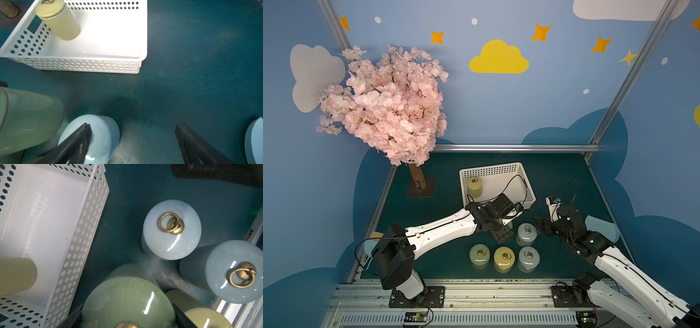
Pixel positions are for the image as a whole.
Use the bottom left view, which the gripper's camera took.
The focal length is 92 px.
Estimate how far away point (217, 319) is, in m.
0.116
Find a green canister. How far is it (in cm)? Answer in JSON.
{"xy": [128, 303], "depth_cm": 6.6}
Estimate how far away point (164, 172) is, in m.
0.219
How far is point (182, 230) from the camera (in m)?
0.116
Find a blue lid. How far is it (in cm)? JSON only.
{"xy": [160, 243], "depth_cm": 12.5}
